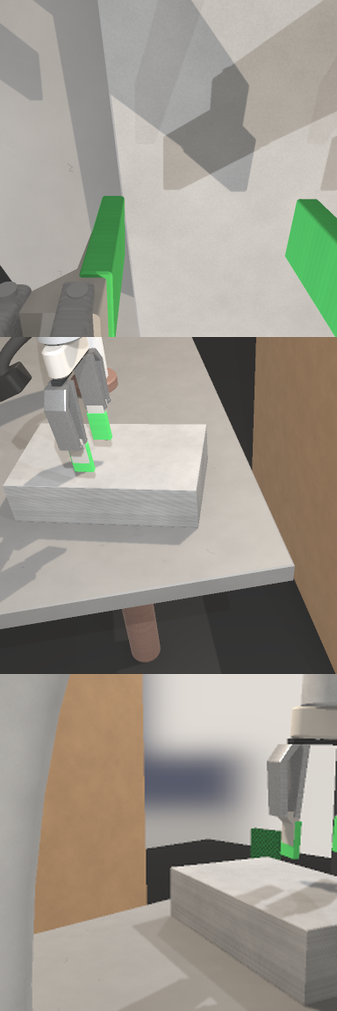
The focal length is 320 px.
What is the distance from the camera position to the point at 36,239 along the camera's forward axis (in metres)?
0.226

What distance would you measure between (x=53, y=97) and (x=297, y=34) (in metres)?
0.133

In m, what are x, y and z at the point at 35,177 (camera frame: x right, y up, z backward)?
(-0.087, -0.006, -0.207)

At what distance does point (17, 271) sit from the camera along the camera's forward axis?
237 millimetres

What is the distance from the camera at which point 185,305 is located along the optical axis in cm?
17.4

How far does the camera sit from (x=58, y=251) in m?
0.232

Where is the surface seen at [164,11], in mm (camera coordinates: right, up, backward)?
(-1, 56, -114)

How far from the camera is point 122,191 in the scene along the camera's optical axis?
14.3 centimetres

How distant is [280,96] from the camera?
13.0 centimetres

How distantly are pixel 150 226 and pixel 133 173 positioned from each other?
2.9 centimetres

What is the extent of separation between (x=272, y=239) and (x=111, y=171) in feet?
0.349

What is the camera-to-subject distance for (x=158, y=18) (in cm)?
11.5

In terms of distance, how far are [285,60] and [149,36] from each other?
0.053 meters

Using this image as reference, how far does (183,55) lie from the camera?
0.121 m

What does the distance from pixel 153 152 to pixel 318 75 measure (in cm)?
7.2

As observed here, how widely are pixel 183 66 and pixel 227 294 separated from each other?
0.121m

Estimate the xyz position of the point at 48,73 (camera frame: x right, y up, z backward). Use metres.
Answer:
(-0.069, 0.054, -0.180)

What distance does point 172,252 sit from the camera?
0.159m
